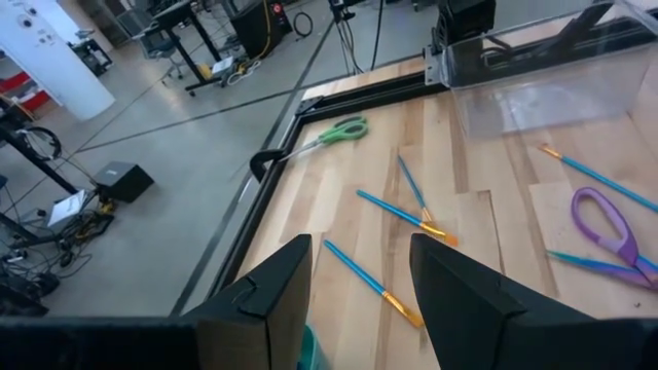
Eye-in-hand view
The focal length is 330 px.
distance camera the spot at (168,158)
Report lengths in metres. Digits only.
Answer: 3.29
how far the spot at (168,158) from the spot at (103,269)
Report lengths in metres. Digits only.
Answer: 1.31
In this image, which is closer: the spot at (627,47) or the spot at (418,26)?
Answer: spot at (627,47)
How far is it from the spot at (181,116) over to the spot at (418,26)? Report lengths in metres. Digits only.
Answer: 2.92
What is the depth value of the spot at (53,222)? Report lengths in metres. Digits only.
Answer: 2.80
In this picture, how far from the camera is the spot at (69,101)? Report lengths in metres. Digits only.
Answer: 4.40
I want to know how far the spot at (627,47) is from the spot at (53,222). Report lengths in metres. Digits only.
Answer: 3.66
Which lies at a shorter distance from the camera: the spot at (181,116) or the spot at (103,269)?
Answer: spot at (103,269)
